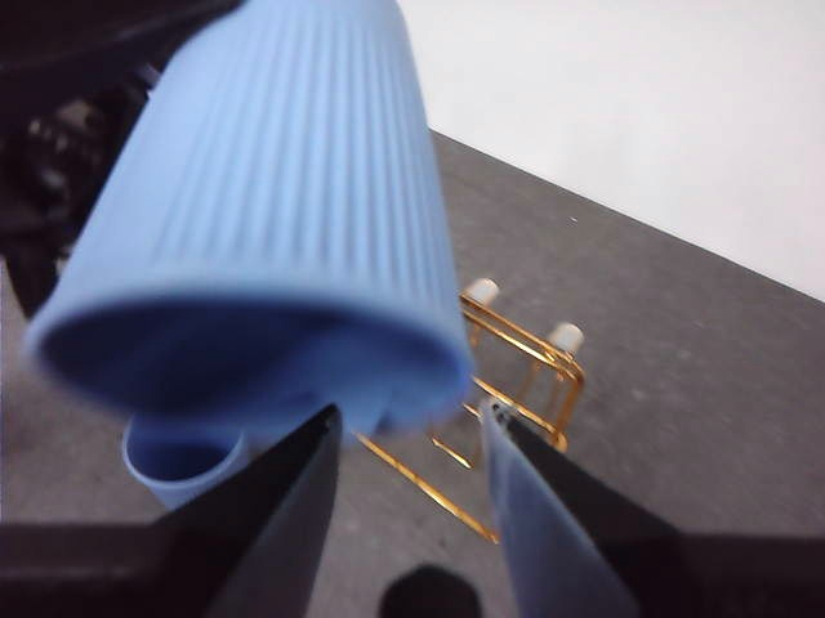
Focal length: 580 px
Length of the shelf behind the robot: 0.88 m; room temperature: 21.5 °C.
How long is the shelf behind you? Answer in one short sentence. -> The shelf behind me is 0.88 m long.
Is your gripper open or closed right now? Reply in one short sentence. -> My gripper is open, with a gap between its fingers.
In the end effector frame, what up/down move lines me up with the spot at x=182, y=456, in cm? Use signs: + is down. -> 20.9
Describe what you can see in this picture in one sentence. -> A ribbed blue cup is close to the camera above the gripper's fingers, with another blue cup and a gold wire rack with white tips on a dark grey surface beyond.
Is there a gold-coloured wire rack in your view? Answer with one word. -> Yes
